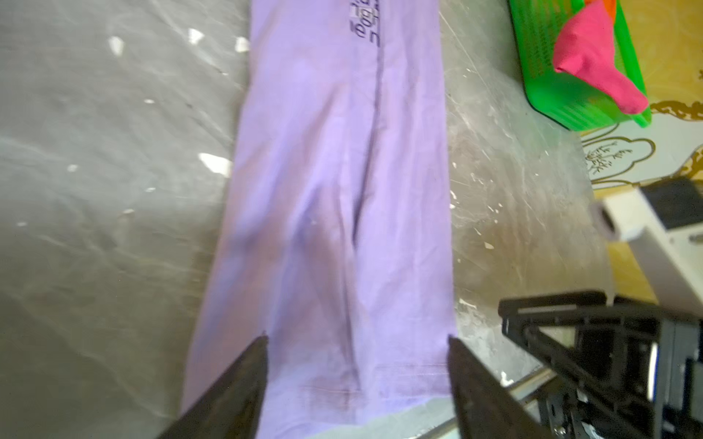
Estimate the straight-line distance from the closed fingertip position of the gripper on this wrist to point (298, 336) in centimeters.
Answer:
6.6

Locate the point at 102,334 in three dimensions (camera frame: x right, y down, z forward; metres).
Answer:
(-0.121, 0.055, 0.118)

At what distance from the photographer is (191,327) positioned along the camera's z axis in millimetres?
135

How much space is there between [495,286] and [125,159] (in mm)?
338

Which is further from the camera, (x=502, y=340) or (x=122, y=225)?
(x=502, y=340)

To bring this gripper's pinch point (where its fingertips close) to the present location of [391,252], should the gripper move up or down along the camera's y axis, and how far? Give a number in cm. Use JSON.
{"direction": "up", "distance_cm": 2.0}

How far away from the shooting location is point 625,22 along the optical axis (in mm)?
478

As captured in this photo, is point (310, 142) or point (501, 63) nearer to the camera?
point (310, 142)

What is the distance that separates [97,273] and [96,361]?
0.126 ft

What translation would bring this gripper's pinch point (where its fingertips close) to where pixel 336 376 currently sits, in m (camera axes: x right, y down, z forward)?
(-0.011, 0.041, 0.051)

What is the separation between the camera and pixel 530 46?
402 millimetres

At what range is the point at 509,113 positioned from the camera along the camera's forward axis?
0.38 m

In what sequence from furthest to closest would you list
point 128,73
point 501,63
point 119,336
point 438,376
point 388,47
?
point 501,63
point 388,47
point 438,376
point 128,73
point 119,336

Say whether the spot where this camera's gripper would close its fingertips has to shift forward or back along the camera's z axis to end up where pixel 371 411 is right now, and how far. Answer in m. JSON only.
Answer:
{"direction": "forward", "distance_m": 0.055}

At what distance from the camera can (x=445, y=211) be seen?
24.0 cm

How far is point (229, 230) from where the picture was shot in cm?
15.0

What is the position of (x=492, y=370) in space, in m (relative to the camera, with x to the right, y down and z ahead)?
(0.141, 0.151, 0.249)

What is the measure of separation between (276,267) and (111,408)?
0.305 ft

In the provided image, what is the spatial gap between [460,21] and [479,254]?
0.31m

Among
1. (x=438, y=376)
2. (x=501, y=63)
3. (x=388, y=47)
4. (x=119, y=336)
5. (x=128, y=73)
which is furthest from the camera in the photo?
(x=501, y=63)

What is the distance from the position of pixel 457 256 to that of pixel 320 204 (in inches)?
6.36

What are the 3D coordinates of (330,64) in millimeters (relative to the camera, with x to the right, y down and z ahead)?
(-19, -116, 205)

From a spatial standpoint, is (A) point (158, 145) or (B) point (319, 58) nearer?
(A) point (158, 145)

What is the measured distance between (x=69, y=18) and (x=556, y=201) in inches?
22.16

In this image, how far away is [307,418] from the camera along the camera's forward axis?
14.8 cm

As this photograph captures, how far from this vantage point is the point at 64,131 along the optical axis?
0.407ft

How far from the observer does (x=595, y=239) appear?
460mm
